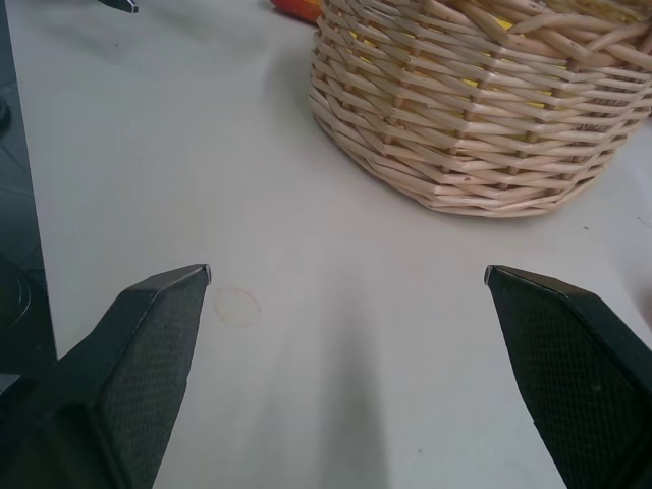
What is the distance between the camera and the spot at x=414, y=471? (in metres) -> 0.131
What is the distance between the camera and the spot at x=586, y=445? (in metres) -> 0.065
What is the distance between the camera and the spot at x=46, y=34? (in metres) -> 0.263
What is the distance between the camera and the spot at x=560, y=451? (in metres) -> 0.071
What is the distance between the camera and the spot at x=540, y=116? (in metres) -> 0.181
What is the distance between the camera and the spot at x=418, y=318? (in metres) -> 0.174
